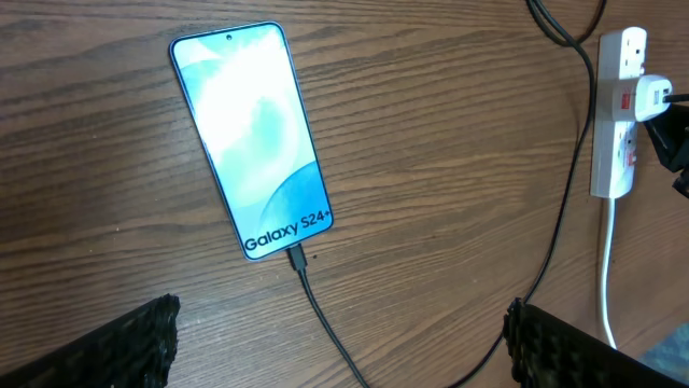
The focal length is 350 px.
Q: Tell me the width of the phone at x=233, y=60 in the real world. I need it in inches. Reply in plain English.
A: The phone at x=233, y=60 is roughly 2.9 inches across.
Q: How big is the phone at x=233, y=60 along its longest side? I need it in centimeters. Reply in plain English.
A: In the real world, the longest dimension of the phone at x=233, y=60 is about 15.6 centimeters.
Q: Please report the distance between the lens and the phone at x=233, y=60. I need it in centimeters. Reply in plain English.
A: The depth of the phone at x=233, y=60 is 22.8 centimeters.
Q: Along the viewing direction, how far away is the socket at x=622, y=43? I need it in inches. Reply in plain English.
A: The socket at x=622, y=43 lies at roughly 15.7 inches from the camera.
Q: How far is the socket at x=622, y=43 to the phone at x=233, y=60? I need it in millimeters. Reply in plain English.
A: The Euclidean distance from the socket at x=622, y=43 to the phone at x=233, y=60 measures 438 millimeters.
